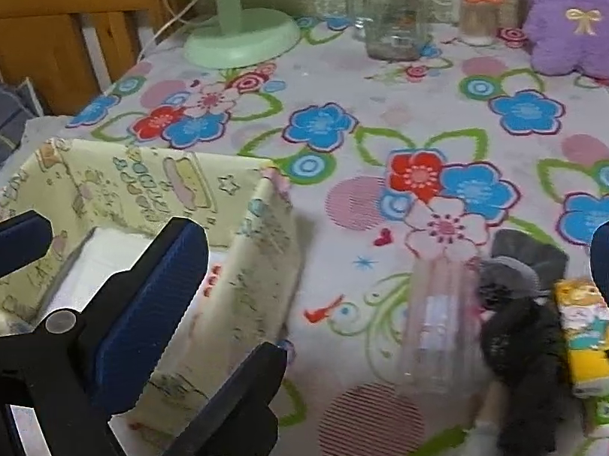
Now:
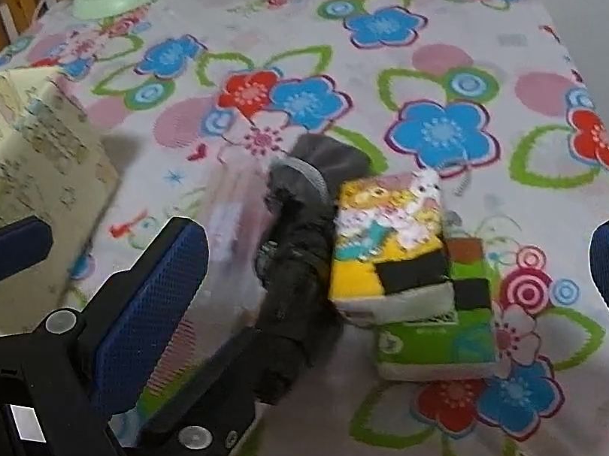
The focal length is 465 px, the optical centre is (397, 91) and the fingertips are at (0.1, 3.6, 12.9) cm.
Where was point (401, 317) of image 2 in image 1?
out of view
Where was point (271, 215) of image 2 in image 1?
[493, 309]
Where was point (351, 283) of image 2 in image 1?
[588, 368]
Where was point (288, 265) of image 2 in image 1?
[544, 359]
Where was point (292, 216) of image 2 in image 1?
[536, 316]
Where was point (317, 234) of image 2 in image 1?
[558, 330]
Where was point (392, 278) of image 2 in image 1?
out of view
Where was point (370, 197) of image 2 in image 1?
[586, 294]
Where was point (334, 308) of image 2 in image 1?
[571, 387]
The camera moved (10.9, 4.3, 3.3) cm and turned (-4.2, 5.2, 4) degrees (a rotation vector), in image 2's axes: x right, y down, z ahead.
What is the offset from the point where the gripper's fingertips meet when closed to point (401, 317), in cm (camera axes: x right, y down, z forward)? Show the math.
In image 1: out of view, so can't triangulate
Depth by eye ≈ 17.8 cm
Right of the camera ≈ 0.1 cm
Down from the camera ≈ 9.5 cm
From the fingertips = (right, down, depth) − fingertips = (0.1, 9.5, 17.8) − (0.1, 3.6, 12.9) = (0.0, 5.9, 4.9) cm
Between the fingers? no
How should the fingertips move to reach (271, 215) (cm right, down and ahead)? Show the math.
In image 1: (493, 309)
Lens distortion: too large to triangulate
Depth by eye ≈ 25.4 cm
Right of the camera ≈ -7.3 cm
Down from the camera ≈ 7.2 cm
From the fingertips = (right, down, depth) − fingertips = (-7.3, 7.2, 25.4) − (0.1, 3.6, 12.9) = (-7.4, 3.6, 12.5) cm
Between the fingers? no
